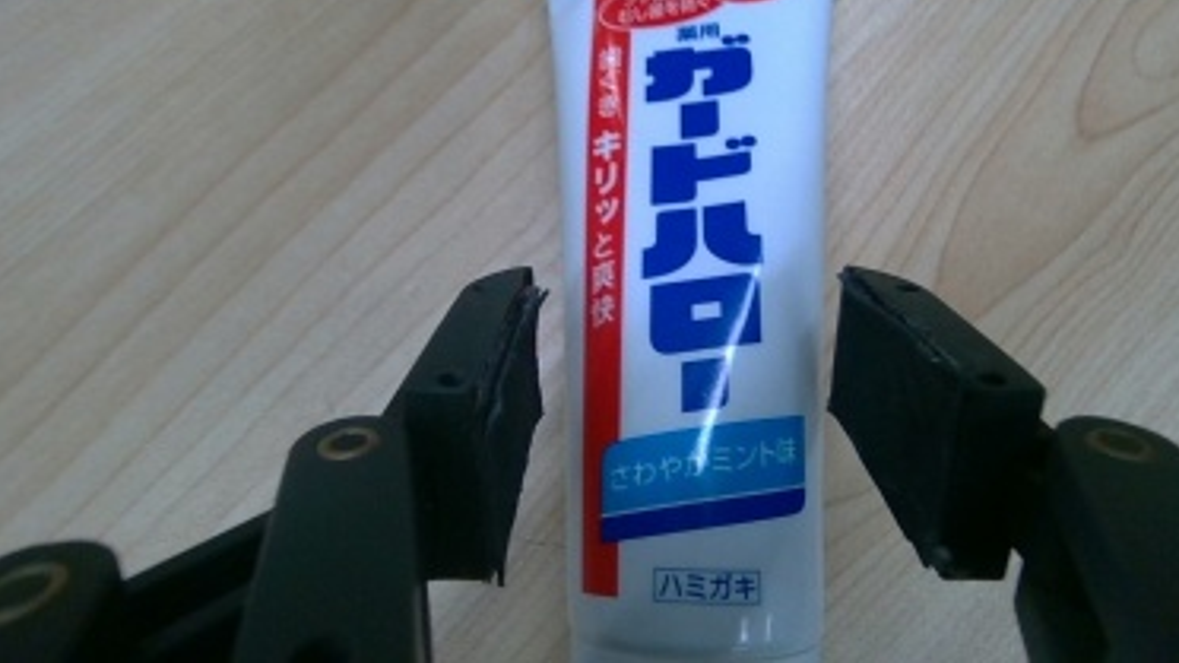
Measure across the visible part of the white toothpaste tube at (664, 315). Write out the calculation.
Physical size ≈ 4.1 cm
Edges: (567, 317), (818, 313)
Size in pixels = √((818 - 567)² + (317 - 313)²) = 251 px
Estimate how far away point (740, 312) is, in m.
0.107
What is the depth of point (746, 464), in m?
0.100
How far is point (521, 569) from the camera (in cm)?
13.1
